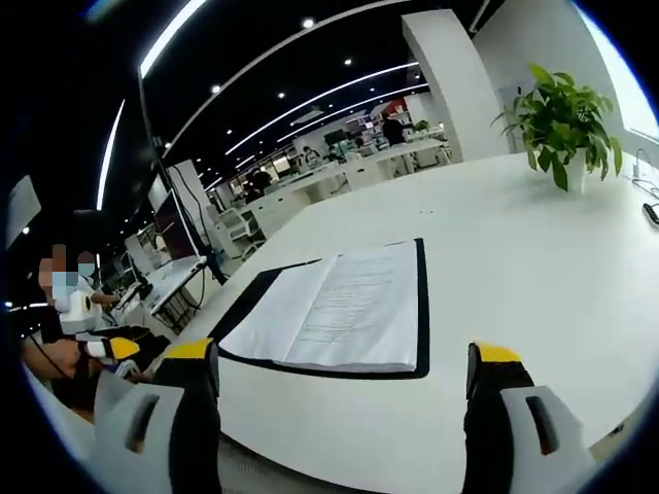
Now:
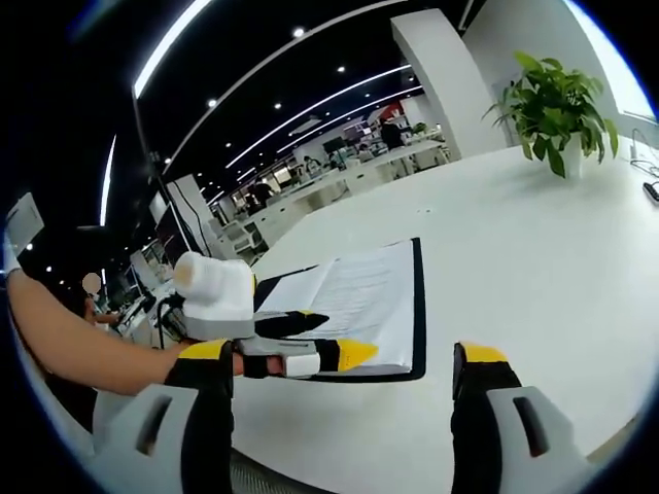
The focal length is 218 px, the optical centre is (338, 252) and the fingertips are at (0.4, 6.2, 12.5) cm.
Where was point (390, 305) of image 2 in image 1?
[395, 304]
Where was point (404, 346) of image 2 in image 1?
[408, 345]
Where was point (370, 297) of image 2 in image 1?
[374, 296]
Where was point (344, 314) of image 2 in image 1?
[349, 311]
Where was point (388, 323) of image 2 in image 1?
[392, 322]
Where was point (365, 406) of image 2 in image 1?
[368, 402]
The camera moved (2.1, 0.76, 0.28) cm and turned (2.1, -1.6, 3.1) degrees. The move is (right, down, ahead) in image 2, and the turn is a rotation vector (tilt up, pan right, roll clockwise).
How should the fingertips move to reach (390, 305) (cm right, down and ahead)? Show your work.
Same point in image 1: (395, 304)
Lens distortion: small
With the camera's turn undone = (395, 304) rotated by (-2.1, 1.6, -3.1) degrees = (405, 310)
Disparity in x = 405 - 390 = 15 px
Pixels from centre = 405 - 338 = 67 px
Depth = (focal length * move right - pixels from centre * move ahead) / disparity = (218 * 2.1 - 67 * 0.28) / 15 = (457.8 - 18.76) / 15 = 439.04 / 15 = 29.3 cm
Right of the camera ~ 7.3 cm
Down from the camera ~ 7.4 cm
From the fingertips = (right, down, depth) - fingertips = (7.3, 7.4, 29.3) - (0.4, 6.2, 12.5) = (6.9, 1.2, 16.8) cm
Between the fingers? no
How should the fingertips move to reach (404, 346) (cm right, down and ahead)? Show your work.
Same point in image 1: (408, 345)
Lens distortion: too large to triangulate
Depth by eye ~ 22.3 cm
Right of the camera ~ 7.4 cm
Down from the camera ~ 10.7 cm
From the fingertips = (right, down, depth) - fingertips = (7.4, 10.7, 22.3) - (0.4, 6.2, 12.5) = (7.0, 4.5, 9.8) cm
Between the fingers? no
